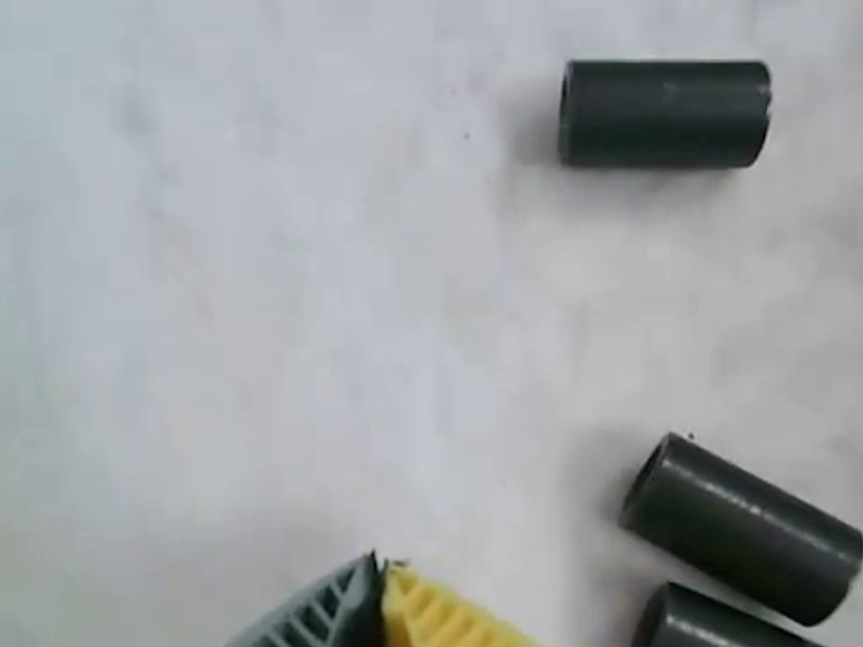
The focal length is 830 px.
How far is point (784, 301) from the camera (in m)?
0.15
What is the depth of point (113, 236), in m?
0.16
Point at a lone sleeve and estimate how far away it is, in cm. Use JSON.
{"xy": [664, 115], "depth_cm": 14.6}
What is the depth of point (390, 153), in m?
0.16
